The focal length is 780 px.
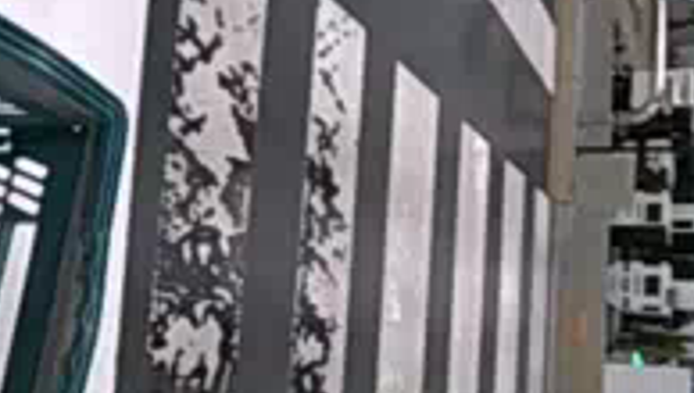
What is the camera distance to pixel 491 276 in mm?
4659

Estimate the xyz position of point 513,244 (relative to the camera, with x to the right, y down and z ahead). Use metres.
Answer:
(1.028, 0.312, 5.150)

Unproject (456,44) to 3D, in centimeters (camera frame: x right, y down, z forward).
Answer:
(52.4, -75.6, 404.5)

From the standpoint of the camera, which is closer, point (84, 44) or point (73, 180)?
point (73, 180)

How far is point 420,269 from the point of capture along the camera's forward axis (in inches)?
139.43

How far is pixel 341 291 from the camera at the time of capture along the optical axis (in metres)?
2.77

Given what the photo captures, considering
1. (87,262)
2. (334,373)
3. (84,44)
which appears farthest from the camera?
(334,373)

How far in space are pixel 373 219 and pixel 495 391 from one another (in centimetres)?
216.4

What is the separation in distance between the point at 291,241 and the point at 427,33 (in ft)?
5.26

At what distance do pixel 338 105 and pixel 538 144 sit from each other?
3373 millimetres

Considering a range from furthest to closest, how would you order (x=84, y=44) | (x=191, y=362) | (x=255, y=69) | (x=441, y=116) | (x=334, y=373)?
(x=441, y=116) → (x=334, y=373) → (x=255, y=69) → (x=191, y=362) → (x=84, y=44)

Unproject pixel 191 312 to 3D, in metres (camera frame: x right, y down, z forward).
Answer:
(-0.396, 0.296, 1.935)

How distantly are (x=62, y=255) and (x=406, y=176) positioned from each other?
3049 mm

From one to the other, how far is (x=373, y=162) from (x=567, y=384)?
4237mm

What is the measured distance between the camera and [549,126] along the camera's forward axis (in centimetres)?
621.2

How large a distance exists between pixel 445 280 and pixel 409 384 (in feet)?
2.11

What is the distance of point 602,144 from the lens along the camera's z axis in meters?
6.77

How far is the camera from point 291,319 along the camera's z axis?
2.42m

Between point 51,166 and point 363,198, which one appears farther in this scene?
point 363,198

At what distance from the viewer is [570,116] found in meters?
6.45

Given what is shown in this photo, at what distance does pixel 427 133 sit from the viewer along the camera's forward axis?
3.62 meters

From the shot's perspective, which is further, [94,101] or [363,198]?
[363,198]

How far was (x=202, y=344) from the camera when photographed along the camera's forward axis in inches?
77.89
